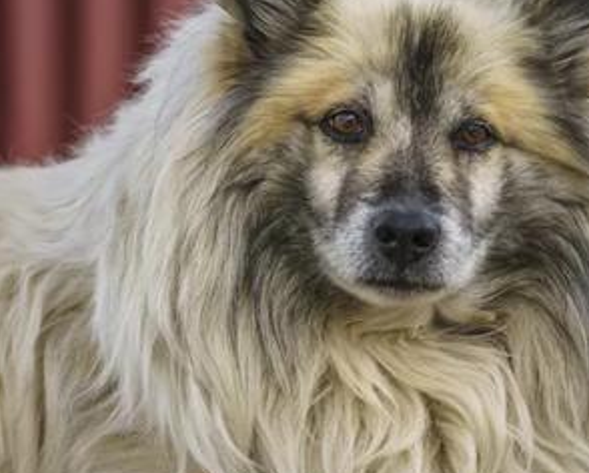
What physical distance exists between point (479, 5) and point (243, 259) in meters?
0.61

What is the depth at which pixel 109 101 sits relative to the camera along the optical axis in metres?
6.38

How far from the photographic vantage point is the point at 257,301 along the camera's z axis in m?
3.53

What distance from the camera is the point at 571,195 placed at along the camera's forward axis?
3528mm

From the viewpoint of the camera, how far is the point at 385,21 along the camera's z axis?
347 centimetres

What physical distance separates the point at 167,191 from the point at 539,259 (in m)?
0.66

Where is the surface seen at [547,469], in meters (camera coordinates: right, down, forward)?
(0.44, 0.41, 3.53)

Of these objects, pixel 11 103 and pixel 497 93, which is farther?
pixel 11 103

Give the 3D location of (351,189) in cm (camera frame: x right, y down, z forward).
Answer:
(9, -8, 337)

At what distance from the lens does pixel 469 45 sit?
3.45 meters

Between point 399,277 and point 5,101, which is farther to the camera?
point 5,101

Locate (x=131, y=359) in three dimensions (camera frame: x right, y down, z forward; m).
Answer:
(-0.29, 0.22, 3.57)

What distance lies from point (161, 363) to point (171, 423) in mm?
106

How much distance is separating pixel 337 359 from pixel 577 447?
1.47 ft

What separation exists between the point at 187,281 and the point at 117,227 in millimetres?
203

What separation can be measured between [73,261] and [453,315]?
2.57 feet

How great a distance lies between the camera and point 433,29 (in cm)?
343

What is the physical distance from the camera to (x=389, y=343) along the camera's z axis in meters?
3.55

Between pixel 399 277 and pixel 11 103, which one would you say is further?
pixel 11 103

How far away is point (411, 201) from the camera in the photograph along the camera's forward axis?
10.8 feet

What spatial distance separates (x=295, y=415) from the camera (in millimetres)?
3498
